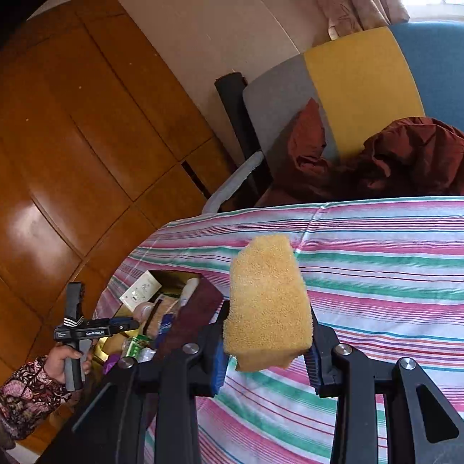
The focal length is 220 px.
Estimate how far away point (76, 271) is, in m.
0.760
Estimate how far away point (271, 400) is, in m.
0.190
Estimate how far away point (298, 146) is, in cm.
69.1
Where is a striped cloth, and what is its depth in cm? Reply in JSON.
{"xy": [426, 285], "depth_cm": 19.5}
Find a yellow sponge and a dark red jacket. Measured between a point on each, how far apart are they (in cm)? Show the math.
Yellow sponge: pixel (268, 303), depth ≈ 9.6 cm
Dark red jacket: pixel (426, 160), depth ≈ 34.1 cm
Offset across the image ≈ 39.9 cm
Depth offset = 34.1 - 9.6 = 24.5 cm
Distance = √(offset across the image² + depth offset²) = √(39.9² + 24.5²) = 46.8 cm
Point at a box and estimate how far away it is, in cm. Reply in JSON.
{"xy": [194, 314], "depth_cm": 30.4}
